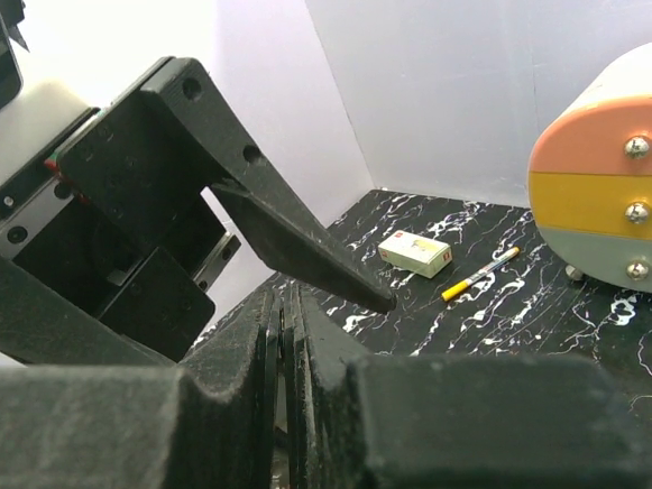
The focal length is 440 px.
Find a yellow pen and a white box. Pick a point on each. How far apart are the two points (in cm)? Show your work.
Yellow pen: at (461, 286), depth: about 64.6 cm
White box: at (419, 255), depth: about 70.3 cm
Offset across the image: about 6.4 cm
Depth offset = 70.3 - 64.6 = 5.7 cm
Total distance = sqrt(offset across the image^2 + depth offset^2) = sqrt(6.4^2 + 5.7^2) = 8.6 cm
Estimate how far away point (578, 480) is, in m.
0.029
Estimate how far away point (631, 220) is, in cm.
45.0
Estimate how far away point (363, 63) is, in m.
0.862
